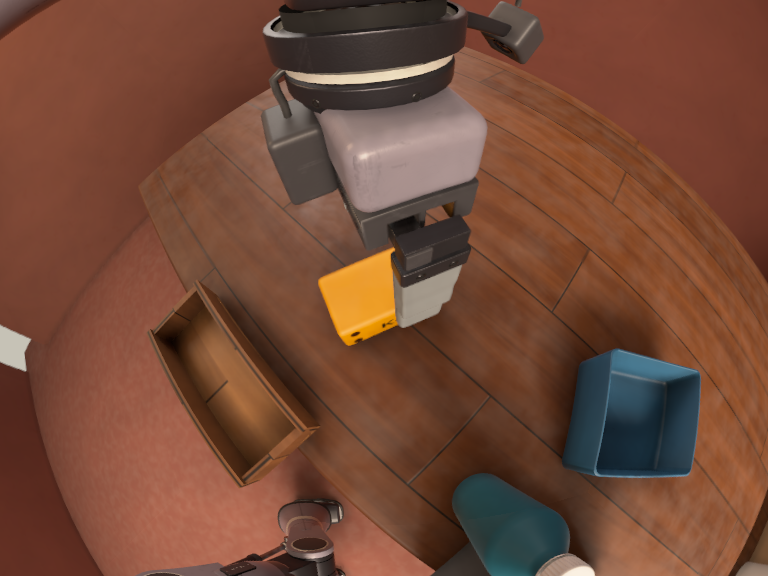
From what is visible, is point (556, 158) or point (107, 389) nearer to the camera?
point (556, 158)

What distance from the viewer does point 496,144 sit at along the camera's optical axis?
0.454 meters

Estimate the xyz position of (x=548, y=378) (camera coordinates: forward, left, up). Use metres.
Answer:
(0.300, -0.189, -0.104)

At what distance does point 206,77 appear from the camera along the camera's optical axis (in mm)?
1204

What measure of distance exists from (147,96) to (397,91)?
1.827 m

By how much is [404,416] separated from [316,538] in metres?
0.538

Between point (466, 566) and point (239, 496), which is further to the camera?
point (239, 496)

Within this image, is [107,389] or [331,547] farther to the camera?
[107,389]

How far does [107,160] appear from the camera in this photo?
1.046 meters

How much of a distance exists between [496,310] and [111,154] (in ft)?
6.283

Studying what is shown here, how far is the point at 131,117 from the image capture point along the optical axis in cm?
101.5

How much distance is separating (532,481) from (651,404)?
200mm

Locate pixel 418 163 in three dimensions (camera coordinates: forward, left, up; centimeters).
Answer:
(8.6, -1.0, 3.8)

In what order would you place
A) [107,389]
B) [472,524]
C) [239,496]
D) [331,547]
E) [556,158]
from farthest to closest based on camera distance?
[107,389]
[239,496]
[331,547]
[556,158]
[472,524]

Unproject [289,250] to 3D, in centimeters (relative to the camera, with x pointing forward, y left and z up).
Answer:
(38.5, 12.5, 5.0)

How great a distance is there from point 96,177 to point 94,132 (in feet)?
0.872

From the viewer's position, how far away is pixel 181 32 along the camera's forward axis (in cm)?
89.2

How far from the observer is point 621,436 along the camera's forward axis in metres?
0.257

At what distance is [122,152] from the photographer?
1.098 m

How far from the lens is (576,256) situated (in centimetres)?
36.1

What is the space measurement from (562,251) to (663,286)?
0.672ft

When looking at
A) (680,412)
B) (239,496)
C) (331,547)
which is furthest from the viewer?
(239,496)

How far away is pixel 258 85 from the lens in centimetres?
149.5
